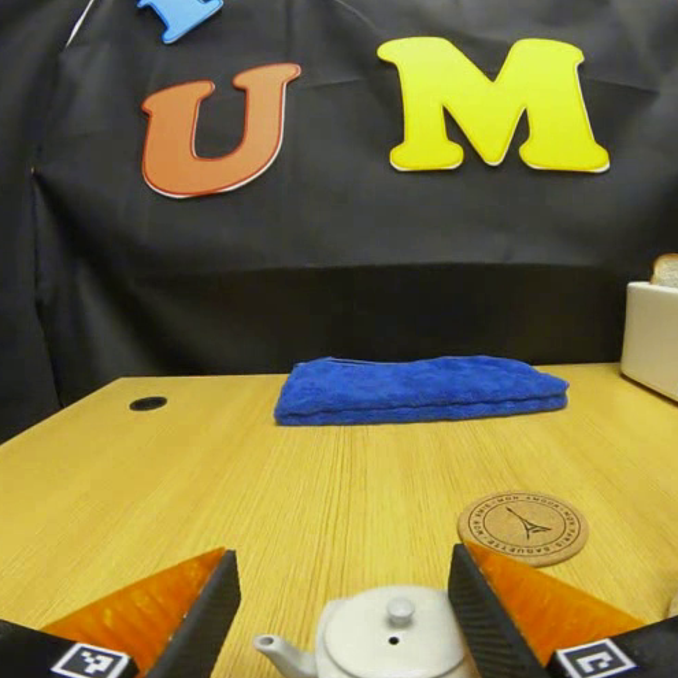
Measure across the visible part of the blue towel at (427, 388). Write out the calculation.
Real span ≈ 33.1 cm
Edge pixels: (280, 392), (567, 386)
Span in the image = √((567 - 280)² + (392 - 386)²) = 287 px
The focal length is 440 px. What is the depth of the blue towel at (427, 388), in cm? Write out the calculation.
Depth = focal length × real span / span in the image = 440 × 33.1 / 287 = 50.7 cm
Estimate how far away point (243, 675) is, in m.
0.16
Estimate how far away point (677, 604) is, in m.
0.15
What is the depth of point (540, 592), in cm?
10.5
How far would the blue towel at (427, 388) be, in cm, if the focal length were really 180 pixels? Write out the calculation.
Depth = focal length × real span / span in the image = 180 × 33.1 / 287 = 20.8 cm
